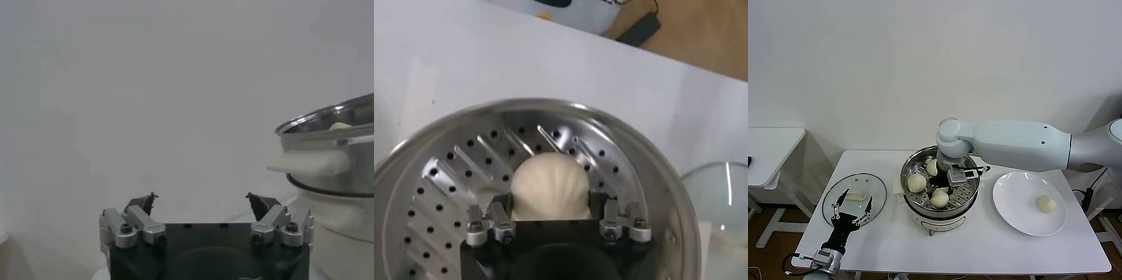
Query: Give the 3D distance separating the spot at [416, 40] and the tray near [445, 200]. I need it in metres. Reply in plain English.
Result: That's roughly 0.251 m.
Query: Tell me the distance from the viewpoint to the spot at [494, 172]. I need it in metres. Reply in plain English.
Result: Depth: 0.247 m.
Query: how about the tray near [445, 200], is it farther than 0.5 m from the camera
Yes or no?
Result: No.
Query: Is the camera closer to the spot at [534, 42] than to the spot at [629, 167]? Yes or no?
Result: No.
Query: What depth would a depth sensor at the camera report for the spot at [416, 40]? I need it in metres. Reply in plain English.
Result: I'd say 0.351 m.
